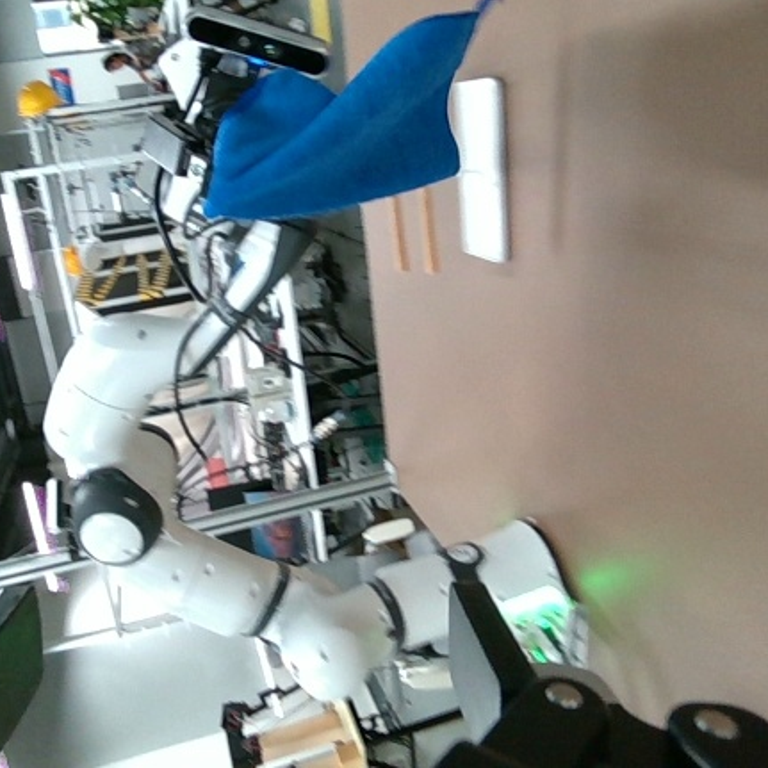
Operator: Is the target, the bright blue towel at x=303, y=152, left or right of where the fingers are?
Robot: right
Operator: vertical offset of the bright blue towel from the tool axis in the gripper's own frame?
Robot: up by 15.3 centimetres
Operator: How far ahead along the tool axis is the bright blue towel from the TCP?
Robot: 32.6 centimetres
